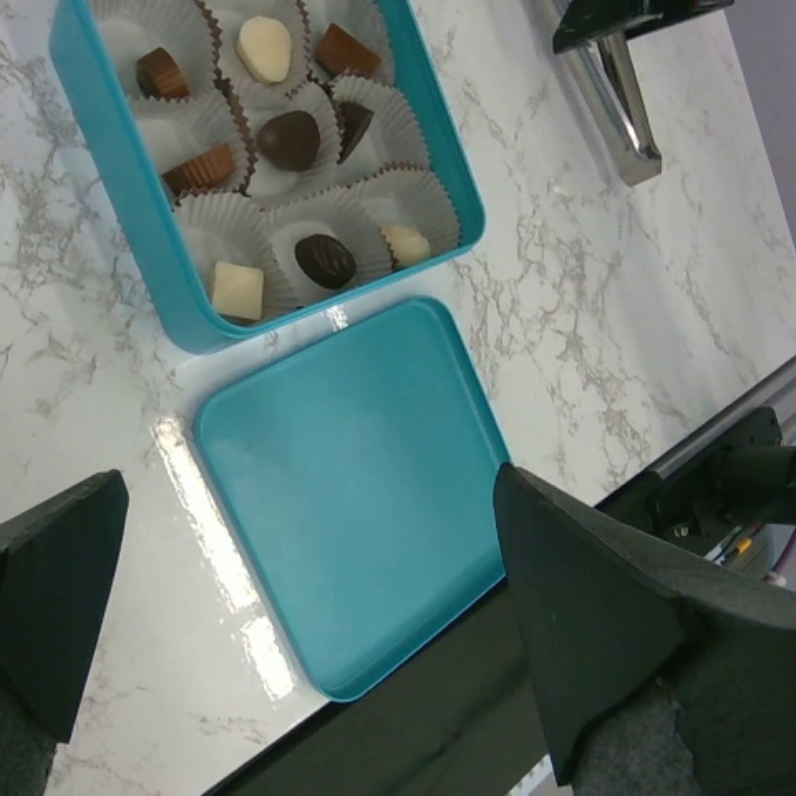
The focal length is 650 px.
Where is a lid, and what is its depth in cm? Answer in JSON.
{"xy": [354, 456], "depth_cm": 38.2}
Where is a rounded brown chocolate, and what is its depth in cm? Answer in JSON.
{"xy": [291, 140], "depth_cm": 35.6}
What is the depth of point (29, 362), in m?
0.30
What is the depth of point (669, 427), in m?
0.53
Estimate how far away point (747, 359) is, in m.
0.60
